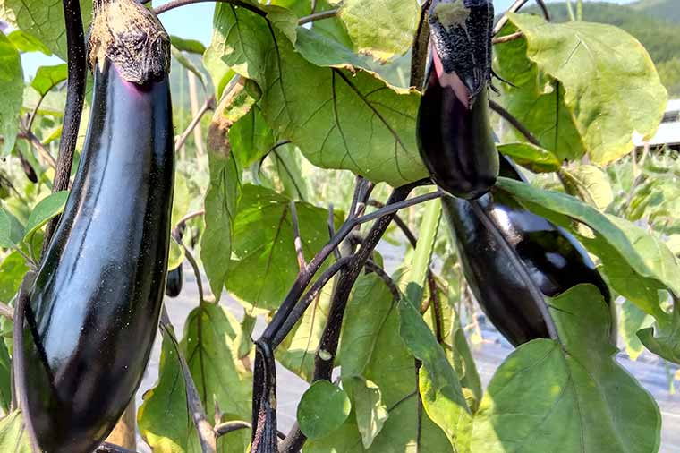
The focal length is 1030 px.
Input: Tell me the distance from the viewpoint to the eggplant stem located at 519,269. (Unit: metres) Digits only.
Output: 0.586
Input: Tell me how far into the scene the thin twig located at 308,300 sits, measured from the camera. (Unit: metres) Digits only.
Output: 0.573
Input: Please report the distance between the lens and the large green leaf located at 220,196. (Unit: metres) Digits only.
Output: 0.627
Input: Please compute the straight-line distance between the thin twig located at 308,300 and the green leaf located at 322,102. (Unit: metres) Digits only.
Output: 0.119
Input: What is the depth value of the point at 24,347? (Unit: metres) Digits only.
Output: 0.444
Input: Camera-to-eggplant located at 515,249 range? (Unit: metres) Digits only.
Output: 0.636
